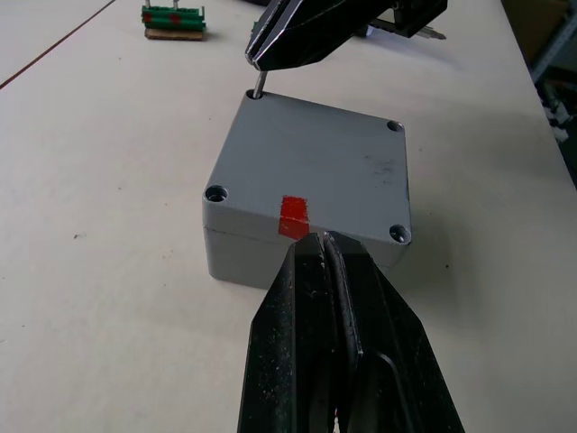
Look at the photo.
### What's the distance between pixel <270, 205> and pixel <169, 233> (cm)? Leave out the unit.
7

### Find the distance between pixel <85, 277> and pixel <51, 188>. I need it in cm. Leave out the unit.
6

### Depth-wise, pixel <270, 205> or pixel <169, 233>: which comes first?
pixel <270, 205>

### From where this photo was taken, how far away is pixel <524, 85> (cm)? Leave out the unit.
32

### Find the distance between pixel <524, 85> and pixel <23, 233>. I need it in cm. Leave out the unit.
40

